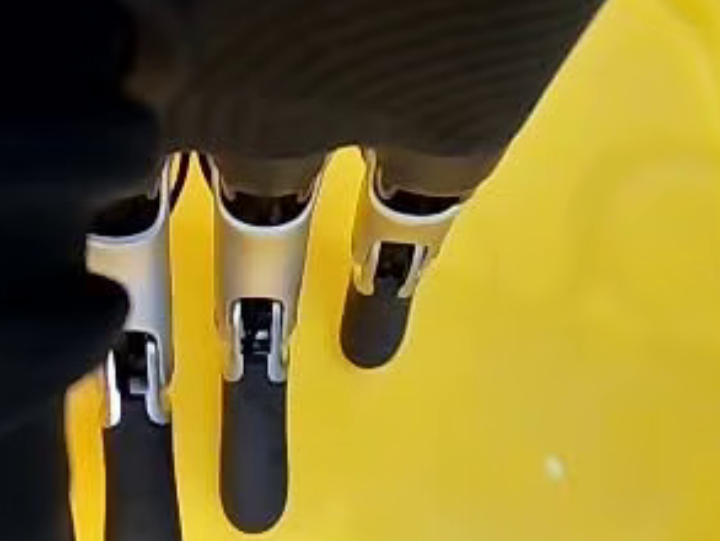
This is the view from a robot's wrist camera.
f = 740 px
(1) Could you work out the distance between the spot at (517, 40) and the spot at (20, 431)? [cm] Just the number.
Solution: 5.9
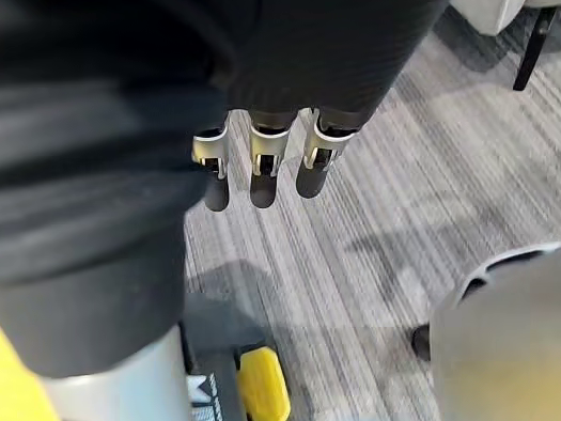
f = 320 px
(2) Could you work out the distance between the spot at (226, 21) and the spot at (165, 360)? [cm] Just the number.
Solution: 6.4
